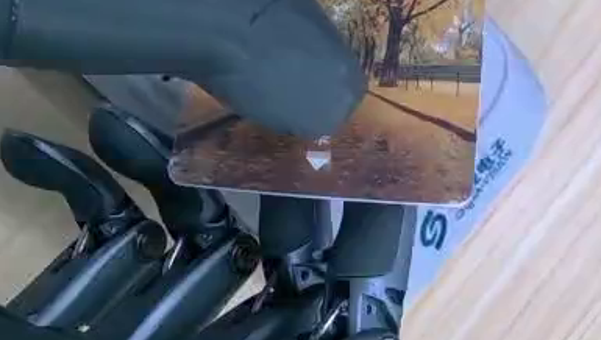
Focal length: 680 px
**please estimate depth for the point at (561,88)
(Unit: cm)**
That's 21.0 cm.

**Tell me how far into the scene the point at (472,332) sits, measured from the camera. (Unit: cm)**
20.0 cm from the camera.

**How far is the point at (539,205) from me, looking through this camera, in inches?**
Roughly 8.1 in from the viewpoint.

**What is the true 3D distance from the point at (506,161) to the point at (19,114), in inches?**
5.0 in

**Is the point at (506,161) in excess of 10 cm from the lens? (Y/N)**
Y

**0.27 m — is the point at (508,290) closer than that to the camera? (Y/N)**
Y

